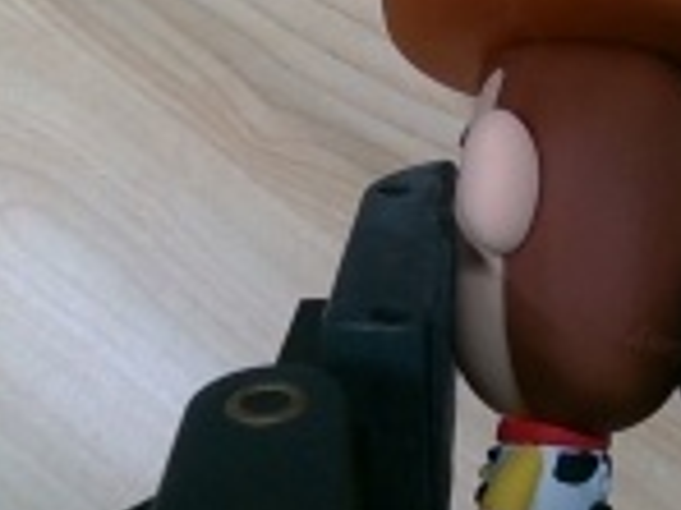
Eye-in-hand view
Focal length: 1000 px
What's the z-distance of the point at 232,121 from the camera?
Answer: The point at 232,121 sits about 26.5 centimeters away.
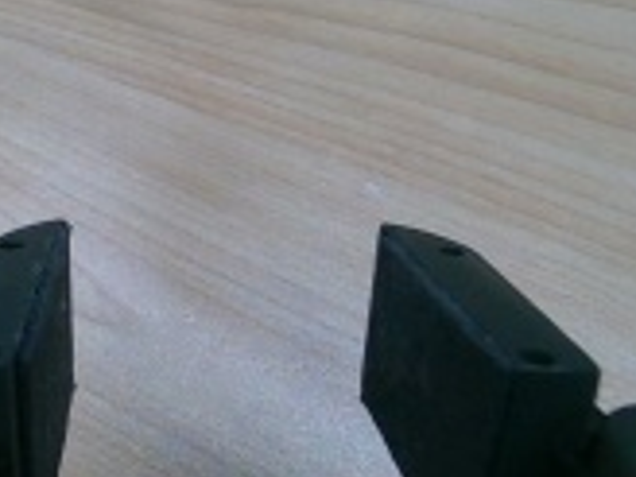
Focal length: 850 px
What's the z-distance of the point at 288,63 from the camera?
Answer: The point at 288,63 sits about 18.1 centimeters away.
